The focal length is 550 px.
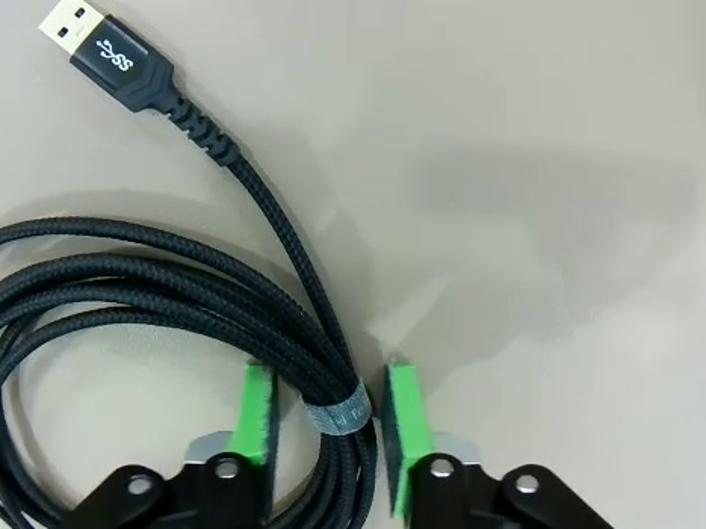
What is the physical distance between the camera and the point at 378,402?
0.16m

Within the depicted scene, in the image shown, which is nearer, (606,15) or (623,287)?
(606,15)

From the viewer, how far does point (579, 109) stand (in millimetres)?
128

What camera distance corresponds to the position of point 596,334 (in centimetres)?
15.4

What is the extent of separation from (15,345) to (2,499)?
6.9cm

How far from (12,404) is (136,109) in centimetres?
10.9

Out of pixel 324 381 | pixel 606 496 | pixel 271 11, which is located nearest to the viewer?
pixel 271 11

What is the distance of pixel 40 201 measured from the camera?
128 mm

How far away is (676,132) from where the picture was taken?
13.1 centimetres

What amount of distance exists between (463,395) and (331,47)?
10.4cm

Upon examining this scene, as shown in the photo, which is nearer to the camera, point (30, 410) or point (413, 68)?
point (413, 68)

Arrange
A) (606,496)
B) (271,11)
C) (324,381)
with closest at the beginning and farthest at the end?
1. (271,11)
2. (324,381)
3. (606,496)

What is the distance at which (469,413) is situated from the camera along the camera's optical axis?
6.34 inches

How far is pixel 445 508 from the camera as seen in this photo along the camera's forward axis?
0.307 ft

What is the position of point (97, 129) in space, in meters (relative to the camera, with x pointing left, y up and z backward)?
(0.063, 0.034, -0.122)

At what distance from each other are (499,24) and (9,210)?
0.14 metres

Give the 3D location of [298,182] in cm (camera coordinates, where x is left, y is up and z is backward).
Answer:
(1.3, 2.0, -13.1)

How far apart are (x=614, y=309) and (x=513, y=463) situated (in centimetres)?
6.2

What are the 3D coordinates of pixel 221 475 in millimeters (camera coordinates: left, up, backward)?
(25, -41, -98)

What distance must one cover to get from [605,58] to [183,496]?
14.0 cm

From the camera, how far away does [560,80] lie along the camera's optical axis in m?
0.12

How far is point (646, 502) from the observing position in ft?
0.61
